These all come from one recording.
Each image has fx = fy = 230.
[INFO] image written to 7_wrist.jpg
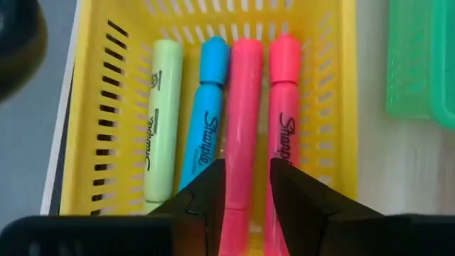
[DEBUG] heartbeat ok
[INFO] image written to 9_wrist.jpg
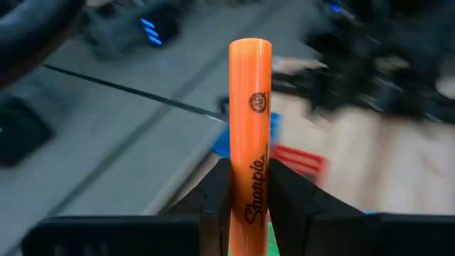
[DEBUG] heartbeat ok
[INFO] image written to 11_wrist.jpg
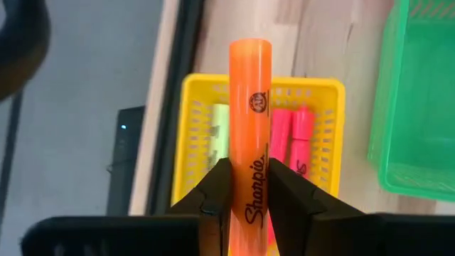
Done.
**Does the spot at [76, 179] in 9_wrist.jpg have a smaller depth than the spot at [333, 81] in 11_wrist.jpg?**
no

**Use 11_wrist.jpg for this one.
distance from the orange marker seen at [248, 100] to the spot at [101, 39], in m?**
1.263 m

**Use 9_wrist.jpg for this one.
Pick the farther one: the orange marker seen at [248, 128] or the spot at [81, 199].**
the spot at [81, 199]

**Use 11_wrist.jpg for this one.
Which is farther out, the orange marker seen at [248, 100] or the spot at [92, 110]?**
the spot at [92, 110]

